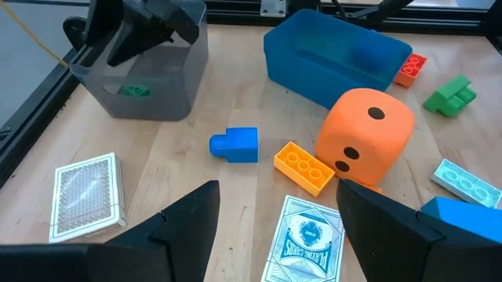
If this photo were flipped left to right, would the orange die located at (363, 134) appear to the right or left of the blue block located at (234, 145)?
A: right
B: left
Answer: B: left
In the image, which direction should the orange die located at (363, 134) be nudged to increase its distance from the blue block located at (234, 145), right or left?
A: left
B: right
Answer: B: right
